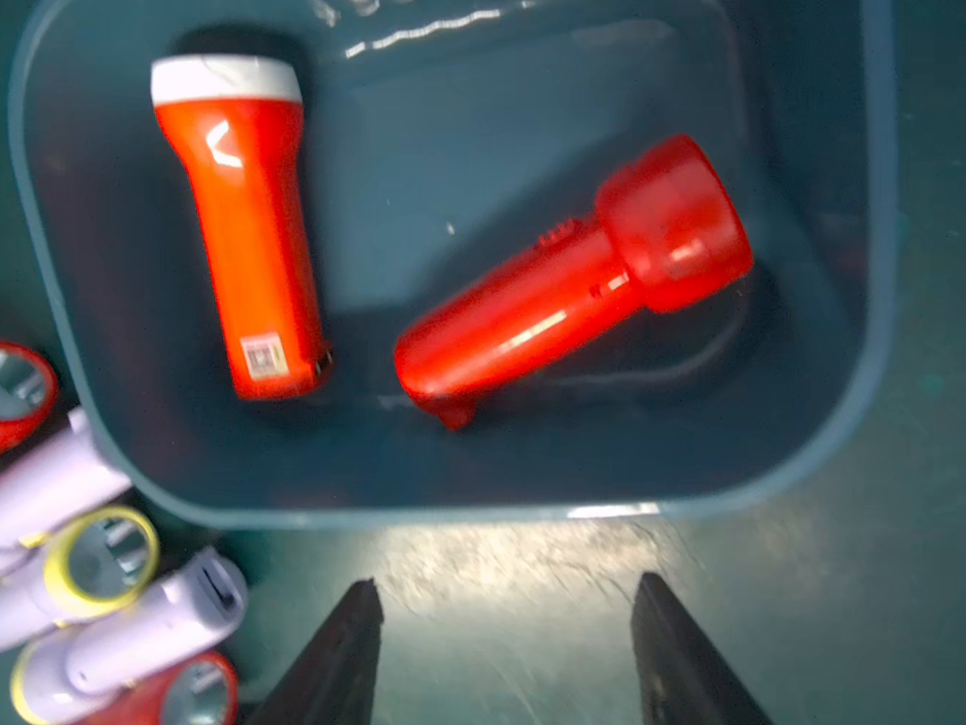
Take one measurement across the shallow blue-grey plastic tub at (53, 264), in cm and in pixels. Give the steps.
Actual size ≈ 24.8 cm
Opposite edges: (27, 226), (898, 226)
Size in the image = 898 - 27 = 871 px
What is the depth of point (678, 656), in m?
0.07
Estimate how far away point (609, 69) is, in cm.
17.4
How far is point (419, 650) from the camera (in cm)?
24.4
